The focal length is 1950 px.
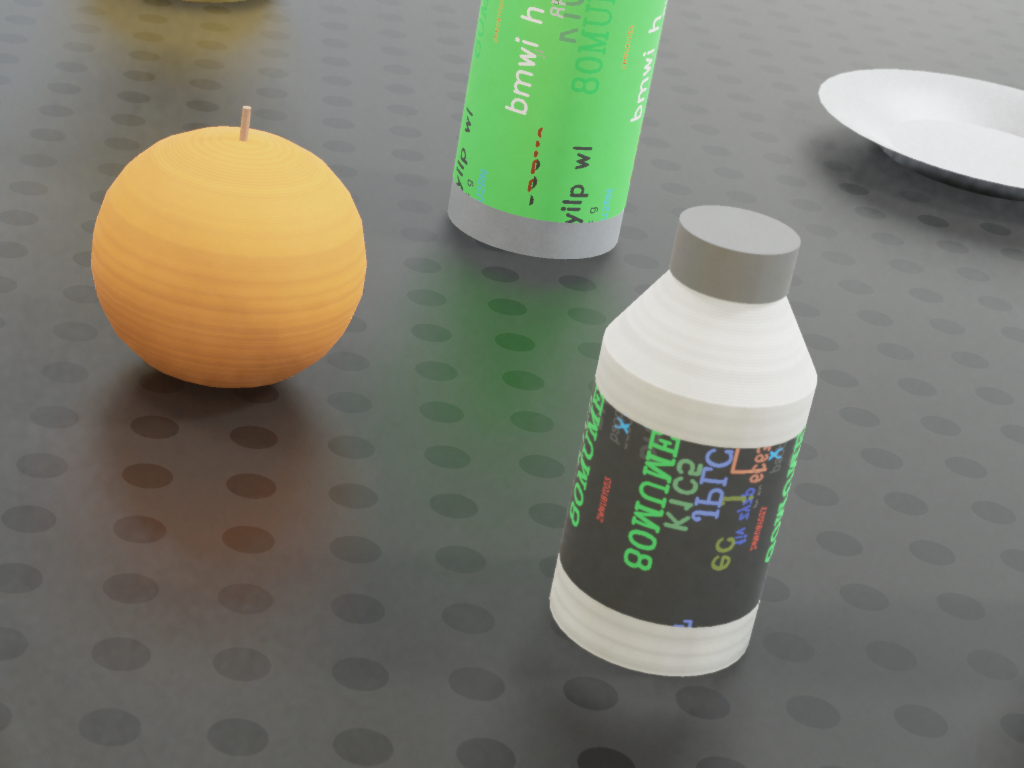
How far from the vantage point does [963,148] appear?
944mm

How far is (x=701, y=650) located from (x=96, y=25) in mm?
526

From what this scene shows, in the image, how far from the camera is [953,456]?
2.113 ft

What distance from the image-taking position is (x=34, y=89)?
0.812 m

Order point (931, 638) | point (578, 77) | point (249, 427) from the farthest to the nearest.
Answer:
point (578, 77), point (249, 427), point (931, 638)

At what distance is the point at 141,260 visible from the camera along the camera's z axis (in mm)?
560

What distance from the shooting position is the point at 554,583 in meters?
0.518

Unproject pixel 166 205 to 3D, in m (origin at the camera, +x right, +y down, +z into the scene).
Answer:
(-0.099, -0.051, 0.558)

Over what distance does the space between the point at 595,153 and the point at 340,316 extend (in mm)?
177

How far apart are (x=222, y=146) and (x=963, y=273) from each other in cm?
35.4

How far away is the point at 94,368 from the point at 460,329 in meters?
0.132

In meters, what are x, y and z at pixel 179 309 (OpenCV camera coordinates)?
(-0.095, -0.021, 0.559)

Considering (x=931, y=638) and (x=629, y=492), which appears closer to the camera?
(x=629, y=492)

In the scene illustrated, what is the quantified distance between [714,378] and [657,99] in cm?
49.9

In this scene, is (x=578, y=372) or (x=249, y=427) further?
(x=578, y=372)

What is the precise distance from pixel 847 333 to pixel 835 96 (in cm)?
25.5

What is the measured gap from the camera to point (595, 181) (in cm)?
73.1

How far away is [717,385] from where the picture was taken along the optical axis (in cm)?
46.6

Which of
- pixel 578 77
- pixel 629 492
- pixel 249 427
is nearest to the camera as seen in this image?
pixel 629 492

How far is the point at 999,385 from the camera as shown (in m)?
0.703

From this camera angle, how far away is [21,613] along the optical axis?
18.79 inches

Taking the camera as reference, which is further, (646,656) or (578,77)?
(578,77)

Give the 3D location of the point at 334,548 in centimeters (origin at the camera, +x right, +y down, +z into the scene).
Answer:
(-4.8, 4.5, 52.8)
